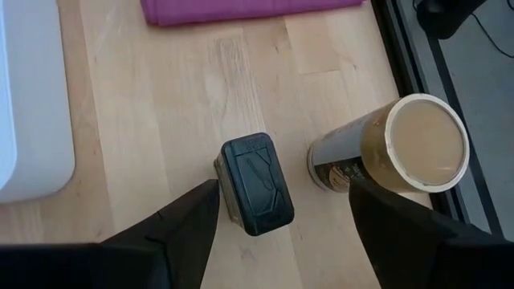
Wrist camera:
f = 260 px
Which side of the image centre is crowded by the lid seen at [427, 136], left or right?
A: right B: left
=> A
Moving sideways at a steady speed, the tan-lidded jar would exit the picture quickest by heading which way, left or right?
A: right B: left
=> A
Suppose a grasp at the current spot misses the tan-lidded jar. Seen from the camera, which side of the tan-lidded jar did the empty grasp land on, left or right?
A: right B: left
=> B
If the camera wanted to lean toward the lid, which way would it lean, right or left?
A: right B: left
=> A
